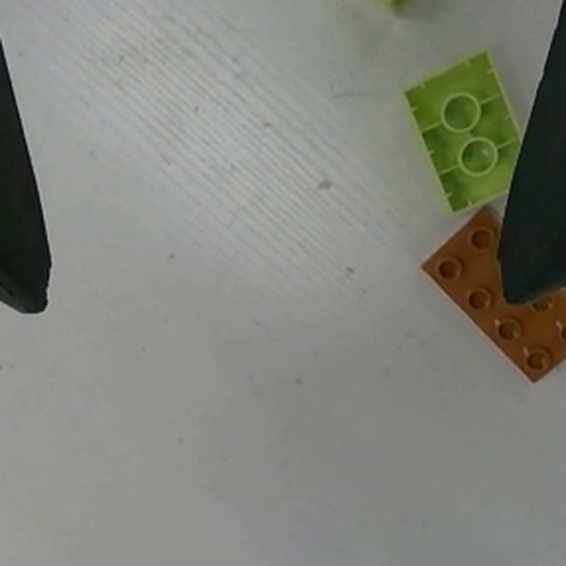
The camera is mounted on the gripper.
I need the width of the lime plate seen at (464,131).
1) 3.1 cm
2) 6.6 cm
1

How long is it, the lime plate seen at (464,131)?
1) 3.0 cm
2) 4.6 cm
2

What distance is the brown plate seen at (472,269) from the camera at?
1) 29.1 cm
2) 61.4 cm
1

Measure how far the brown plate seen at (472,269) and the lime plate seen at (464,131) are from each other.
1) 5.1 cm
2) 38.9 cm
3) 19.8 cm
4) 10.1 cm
1

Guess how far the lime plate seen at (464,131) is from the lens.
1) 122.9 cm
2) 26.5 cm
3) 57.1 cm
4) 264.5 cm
2

